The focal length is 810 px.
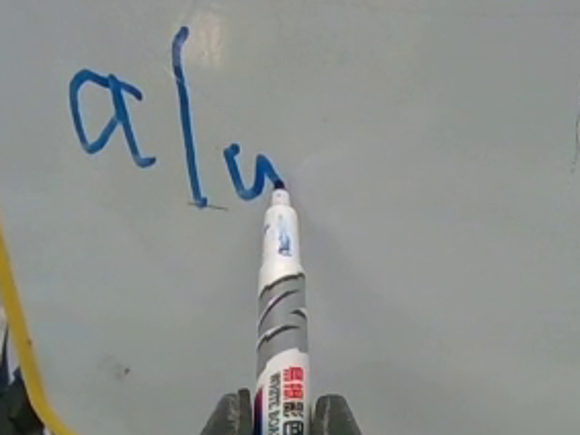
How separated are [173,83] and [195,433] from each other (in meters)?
0.115

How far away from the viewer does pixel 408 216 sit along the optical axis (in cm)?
19.1

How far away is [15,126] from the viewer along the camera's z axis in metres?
0.213

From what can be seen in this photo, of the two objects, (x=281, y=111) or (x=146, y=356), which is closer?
(x=281, y=111)

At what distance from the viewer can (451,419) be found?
21.7 cm

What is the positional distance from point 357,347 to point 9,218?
0.103 meters

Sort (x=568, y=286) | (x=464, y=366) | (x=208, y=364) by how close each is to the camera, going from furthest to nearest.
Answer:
(x=208, y=364) → (x=464, y=366) → (x=568, y=286)

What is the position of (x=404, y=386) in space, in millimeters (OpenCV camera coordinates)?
(32, 47, 217)

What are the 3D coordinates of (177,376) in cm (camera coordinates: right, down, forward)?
(-3.4, 4.8, 24.0)

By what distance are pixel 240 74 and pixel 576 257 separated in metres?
0.088

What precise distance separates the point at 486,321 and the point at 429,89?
6.1cm

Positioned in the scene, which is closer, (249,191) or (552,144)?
(552,144)

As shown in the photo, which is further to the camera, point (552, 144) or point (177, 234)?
point (177, 234)

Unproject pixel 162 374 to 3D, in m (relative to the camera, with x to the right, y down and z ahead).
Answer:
(-0.038, 0.048, 0.242)

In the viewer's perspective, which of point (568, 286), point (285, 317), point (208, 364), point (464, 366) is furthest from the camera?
point (208, 364)

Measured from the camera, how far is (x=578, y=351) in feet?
0.639

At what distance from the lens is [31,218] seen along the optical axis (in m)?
0.226

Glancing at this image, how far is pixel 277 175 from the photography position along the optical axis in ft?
0.647

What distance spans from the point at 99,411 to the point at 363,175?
127 mm

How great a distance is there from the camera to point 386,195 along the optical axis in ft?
0.625

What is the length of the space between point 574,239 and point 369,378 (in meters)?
0.070

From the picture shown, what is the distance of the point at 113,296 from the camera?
232mm

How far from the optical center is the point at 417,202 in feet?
0.620
